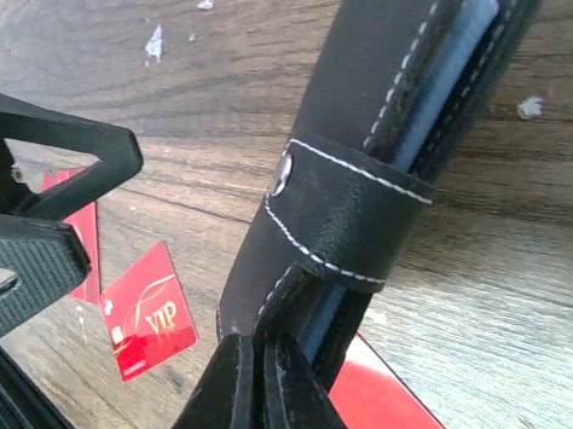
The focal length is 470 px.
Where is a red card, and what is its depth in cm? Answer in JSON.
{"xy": [146, 314], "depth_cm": 25.5}
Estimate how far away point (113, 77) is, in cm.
27.0
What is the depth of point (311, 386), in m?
0.069
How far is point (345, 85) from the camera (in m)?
0.099
